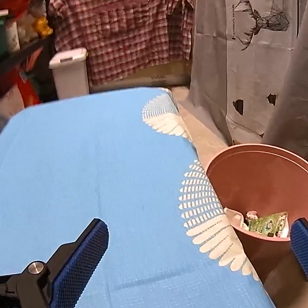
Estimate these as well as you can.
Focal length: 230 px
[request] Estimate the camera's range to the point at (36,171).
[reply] 38.3 cm.
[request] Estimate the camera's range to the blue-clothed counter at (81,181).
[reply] 35.8 cm.
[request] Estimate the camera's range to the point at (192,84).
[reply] 123.2 cm.
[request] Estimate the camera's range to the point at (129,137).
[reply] 45.2 cm.
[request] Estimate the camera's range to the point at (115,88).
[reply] 143.2 cm.
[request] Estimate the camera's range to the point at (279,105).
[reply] 46.4 cm.
